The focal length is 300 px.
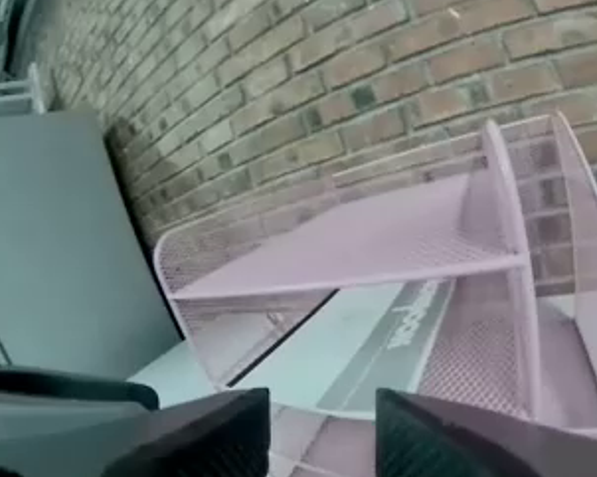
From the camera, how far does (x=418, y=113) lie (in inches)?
17.29

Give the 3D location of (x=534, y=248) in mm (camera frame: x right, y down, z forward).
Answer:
(368, 14, 387)

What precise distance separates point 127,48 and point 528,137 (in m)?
1.027

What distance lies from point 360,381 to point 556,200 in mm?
414

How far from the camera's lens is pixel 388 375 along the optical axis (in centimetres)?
16.2

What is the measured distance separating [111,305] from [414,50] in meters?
0.958

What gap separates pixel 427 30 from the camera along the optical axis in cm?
38.6

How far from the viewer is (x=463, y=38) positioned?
36.4 cm

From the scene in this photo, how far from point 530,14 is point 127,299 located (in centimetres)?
112.4

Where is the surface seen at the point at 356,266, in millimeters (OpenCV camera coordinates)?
(27, 13, 134)

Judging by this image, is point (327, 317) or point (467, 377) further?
point (327, 317)

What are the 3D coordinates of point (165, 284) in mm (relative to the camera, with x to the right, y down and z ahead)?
(-100, 34, 214)

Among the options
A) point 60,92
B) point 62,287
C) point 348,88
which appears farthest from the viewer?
point 60,92

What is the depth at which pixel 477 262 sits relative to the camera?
92 millimetres

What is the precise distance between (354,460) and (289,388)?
16.6 cm

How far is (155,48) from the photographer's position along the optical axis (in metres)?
0.693

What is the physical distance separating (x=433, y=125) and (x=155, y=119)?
28.36 inches

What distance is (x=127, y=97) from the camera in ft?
2.666

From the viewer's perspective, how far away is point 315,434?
0.315 metres

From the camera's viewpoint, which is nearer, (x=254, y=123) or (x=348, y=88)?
(x=348, y=88)

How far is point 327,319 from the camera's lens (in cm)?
27.0

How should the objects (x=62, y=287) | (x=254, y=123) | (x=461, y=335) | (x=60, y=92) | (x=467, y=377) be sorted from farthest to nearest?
(x=60, y=92)
(x=62, y=287)
(x=254, y=123)
(x=461, y=335)
(x=467, y=377)

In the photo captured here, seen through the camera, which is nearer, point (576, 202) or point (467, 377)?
point (467, 377)
